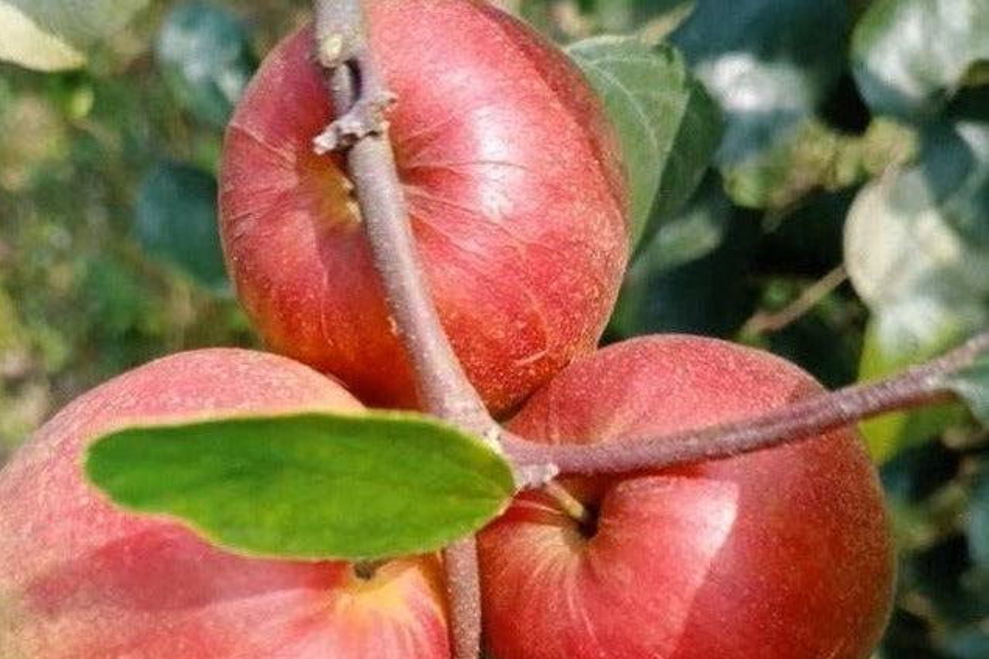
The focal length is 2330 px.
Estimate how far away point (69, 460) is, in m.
0.192
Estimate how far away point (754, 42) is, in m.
0.285
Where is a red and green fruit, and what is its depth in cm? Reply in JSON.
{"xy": [187, 644], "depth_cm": 18.4}
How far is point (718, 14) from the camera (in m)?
0.291
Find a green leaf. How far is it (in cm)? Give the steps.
Position in the image: (310, 480)
Edge pixels: (86, 468), (513, 489)
Apparent span = √((513 - 86)² + (489 - 468)²) = 428 px
Real span ≈ 3.0 cm
Distance = focal length × real span / apparent span = 2330 × 3.0 / 428 = 16.3 cm
